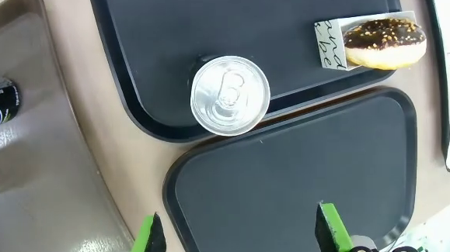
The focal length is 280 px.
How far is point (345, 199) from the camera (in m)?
0.353
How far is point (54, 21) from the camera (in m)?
0.243
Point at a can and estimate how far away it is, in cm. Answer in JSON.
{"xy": [231, 94], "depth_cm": 17.5}
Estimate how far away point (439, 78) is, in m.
0.328
